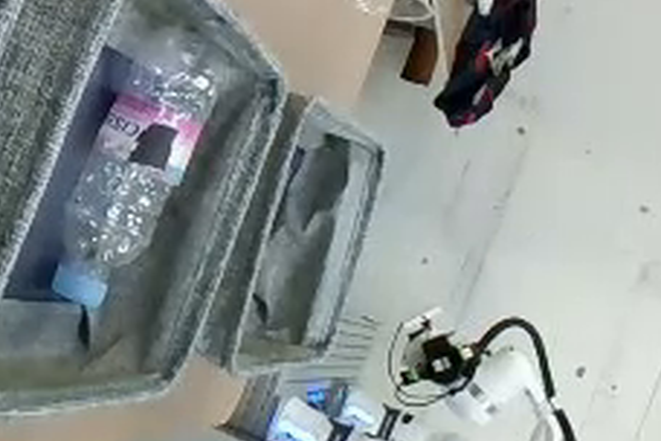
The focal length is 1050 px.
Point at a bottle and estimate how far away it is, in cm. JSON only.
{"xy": [158, 114], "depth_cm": 58.2}
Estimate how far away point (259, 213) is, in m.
0.75
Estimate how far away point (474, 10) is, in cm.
248.7
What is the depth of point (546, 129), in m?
3.56
